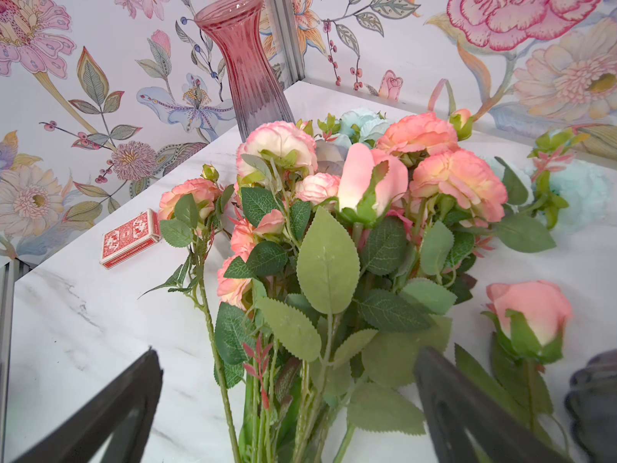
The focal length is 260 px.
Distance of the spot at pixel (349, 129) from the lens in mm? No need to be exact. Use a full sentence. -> From where the picture was taken, the spot at pixel (349, 129) is about 395 millimetres away.
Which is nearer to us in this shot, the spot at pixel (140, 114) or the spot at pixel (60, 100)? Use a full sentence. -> Checking the spot at pixel (140, 114) against the spot at pixel (60, 100), the one with less depth is the spot at pixel (60, 100).
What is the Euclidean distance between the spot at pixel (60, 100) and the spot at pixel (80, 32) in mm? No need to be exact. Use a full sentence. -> The vector from the spot at pixel (60, 100) to the spot at pixel (80, 32) has a length of 111 millimetres.
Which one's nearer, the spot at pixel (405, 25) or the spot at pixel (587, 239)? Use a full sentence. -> For the spot at pixel (405, 25) versus the spot at pixel (587, 239), closer to the camera is the spot at pixel (587, 239).
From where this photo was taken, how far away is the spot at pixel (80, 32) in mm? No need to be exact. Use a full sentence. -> The camera is separated from the spot at pixel (80, 32) by 382 millimetres.
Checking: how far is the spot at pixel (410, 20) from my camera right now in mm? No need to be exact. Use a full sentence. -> The camera sees the spot at pixel (410, 20) at a depth of 414 millimetres.
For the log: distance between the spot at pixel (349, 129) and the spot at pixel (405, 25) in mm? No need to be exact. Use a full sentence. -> The Euclidean distance from the spot at pixel (349, 129) to the spot at pixel (405, 25) measures 194 millimetres.
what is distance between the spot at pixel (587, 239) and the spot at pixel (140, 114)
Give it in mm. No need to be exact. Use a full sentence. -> The straight-line distance between the spot at pixel (587, 239) and the spot at pixel (140, 114) is 694 millimetres.
